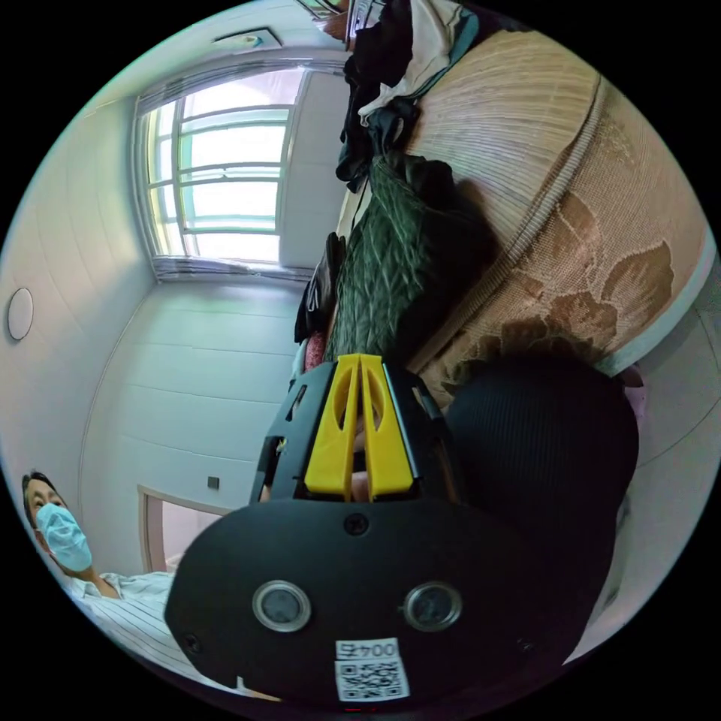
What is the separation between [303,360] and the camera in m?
1.408

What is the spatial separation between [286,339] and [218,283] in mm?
1588

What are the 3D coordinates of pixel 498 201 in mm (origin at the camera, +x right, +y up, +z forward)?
(117, 142, 123)

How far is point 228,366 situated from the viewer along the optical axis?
2260 millimetres

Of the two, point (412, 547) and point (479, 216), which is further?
point (479, 216)

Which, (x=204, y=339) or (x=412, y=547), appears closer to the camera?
(x=412, y=547)

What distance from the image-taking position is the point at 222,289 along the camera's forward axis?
2699 mm

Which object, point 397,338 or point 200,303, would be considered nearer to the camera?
point 397,338

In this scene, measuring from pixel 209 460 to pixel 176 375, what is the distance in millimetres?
1120

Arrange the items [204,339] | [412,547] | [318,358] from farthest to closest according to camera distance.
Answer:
1. [204,339]
2. [318,358]
3. [412,547]

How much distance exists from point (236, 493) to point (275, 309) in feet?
7.944

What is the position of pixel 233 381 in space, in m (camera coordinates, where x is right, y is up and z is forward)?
(-1.515, -0.159, 2.201)

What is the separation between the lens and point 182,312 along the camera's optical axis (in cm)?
233.5

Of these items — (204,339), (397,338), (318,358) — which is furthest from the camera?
(204,339)

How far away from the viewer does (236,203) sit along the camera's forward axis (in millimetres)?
1982

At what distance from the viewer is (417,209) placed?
0.472 ft

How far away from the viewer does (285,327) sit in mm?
2765

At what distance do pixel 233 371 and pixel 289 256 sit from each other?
1.779 metres

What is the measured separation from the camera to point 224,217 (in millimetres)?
2120

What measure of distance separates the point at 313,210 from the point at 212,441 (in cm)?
291.4

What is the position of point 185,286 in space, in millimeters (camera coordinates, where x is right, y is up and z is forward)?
(-2834, 1294, 2508)

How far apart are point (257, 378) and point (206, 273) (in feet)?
6.516

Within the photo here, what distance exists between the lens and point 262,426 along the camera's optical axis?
2.078 meters
